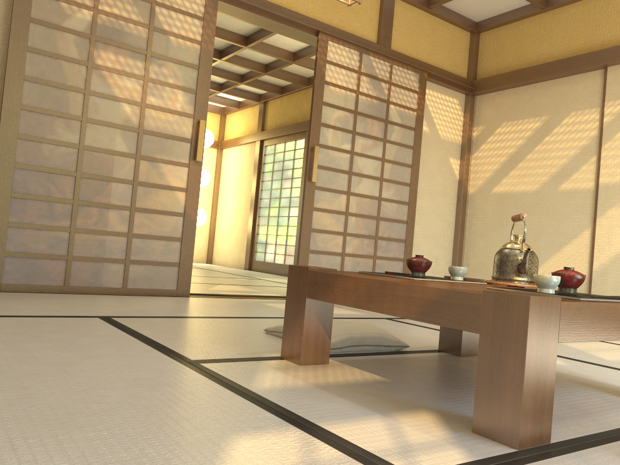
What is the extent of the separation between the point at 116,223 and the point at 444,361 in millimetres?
2421

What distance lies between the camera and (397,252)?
17.3 feet

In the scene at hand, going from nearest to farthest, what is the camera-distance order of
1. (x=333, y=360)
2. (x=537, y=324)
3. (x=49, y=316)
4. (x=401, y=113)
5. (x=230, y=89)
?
(x=537, y=324) → (x=333, y=360) → (x=49, y=316) → (x=401, y=113) → (x=230, y=89)

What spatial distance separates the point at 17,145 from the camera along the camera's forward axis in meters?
3.38

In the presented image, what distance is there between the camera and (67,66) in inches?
139

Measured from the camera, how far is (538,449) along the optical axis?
128 centimetres

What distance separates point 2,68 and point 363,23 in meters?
3.05

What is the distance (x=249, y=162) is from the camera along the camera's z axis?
9.80 meters

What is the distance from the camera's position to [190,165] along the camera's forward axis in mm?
4027

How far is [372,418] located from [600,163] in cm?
423

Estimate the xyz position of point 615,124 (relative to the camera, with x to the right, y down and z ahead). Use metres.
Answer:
(2.58, -0.91, 4.71)

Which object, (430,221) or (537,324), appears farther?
(430,221)

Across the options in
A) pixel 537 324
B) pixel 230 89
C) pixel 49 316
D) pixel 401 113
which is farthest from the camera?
pixel 230 89

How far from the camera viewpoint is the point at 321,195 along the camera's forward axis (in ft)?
15.5

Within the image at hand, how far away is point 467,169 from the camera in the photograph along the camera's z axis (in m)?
5.88

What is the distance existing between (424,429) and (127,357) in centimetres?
101

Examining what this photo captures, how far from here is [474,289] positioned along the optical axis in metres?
1.61

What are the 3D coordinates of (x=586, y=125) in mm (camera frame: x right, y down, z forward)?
(2447, -946, 4936)

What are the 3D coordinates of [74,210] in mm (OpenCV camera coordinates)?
(-1518, -139, 3571)

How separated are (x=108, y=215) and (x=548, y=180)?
387cm

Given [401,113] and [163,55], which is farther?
[401,113]

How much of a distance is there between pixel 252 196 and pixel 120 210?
578 centimetres

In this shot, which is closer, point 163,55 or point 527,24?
point 163,55
